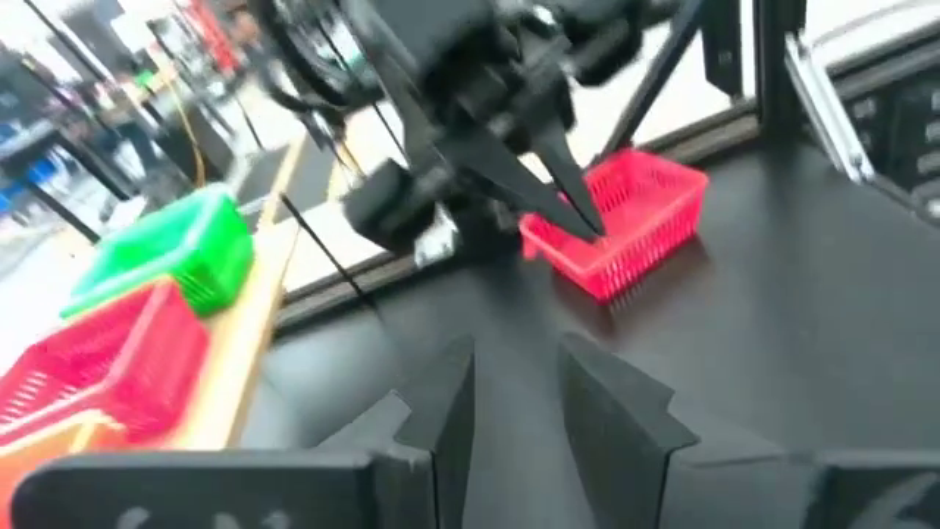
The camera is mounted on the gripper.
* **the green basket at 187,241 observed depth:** 39.9 cm
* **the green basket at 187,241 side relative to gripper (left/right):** Left
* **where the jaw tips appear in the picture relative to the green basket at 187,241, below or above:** Below
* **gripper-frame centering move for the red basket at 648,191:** 17.4 cm to the right and 4.0 cm down
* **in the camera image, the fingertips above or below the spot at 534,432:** Above
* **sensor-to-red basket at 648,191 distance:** 50.6 cm
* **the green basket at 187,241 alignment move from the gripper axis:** 25.3 cm to the left and 5.9 cm down
